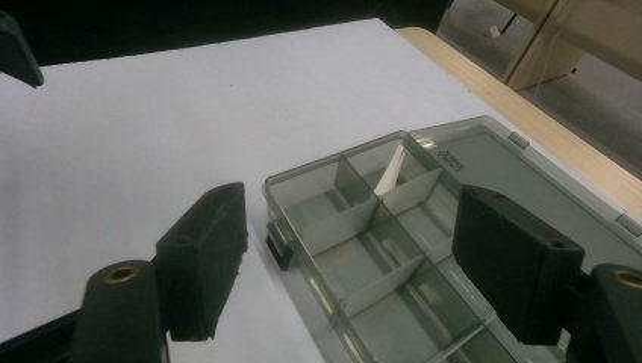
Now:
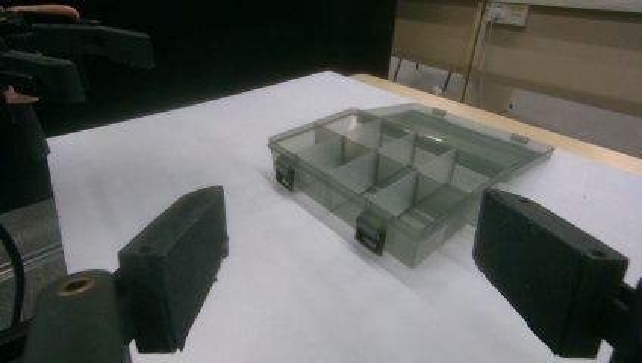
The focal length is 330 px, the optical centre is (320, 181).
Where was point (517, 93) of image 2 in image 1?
[587, 56]
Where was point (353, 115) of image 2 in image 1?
[399, 141]
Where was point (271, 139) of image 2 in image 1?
[269, 180]
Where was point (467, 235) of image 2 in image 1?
out of view
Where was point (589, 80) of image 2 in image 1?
out of view
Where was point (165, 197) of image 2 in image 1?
[103, 238]
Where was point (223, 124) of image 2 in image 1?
[216, 96]
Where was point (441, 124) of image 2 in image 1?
[516, 162]
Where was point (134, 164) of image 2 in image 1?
[75, 154]
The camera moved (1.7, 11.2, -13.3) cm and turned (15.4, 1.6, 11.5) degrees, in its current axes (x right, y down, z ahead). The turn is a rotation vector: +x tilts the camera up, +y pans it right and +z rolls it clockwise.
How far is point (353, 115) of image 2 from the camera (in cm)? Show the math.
Match in image 1: (399, 141)
Lens distortion: small
Corrected for the turn = (399, 141) rotated by (-15.4, -1.6, -11.5) degrees = (389, 216)
Shift in y = 216 - 115 = 101 px
Pixels from centre = 216 - 181 = 35 px
Depth = (focal length * move down - pixels from centre * move ahead) / shift = (330 * 11.2 - 35 * (-13.3)) / 101 = (3696 - (-465.5)) / 101 = 4161.5 / 101 = 41.2 cm
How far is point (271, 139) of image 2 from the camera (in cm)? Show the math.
Match in image 1: (269, 180)
Lens distortion: small
Corrected for the turn = (269, 180) rotated by (-15.4, -1.6, -11.5) degrees = (267, 282)
Shift in y = 282 - 139 = 143 px
Pixels from centre = 282 - 181 = 101 px
Depth = (focal length * move down - pixels from centre * move ahead) / shift = (330 * 11.2 - 101 * (-13.3)) / 143 = (3696 - (-1343.3)) / 143 = 5039.3 / 143 = 35.2 cm
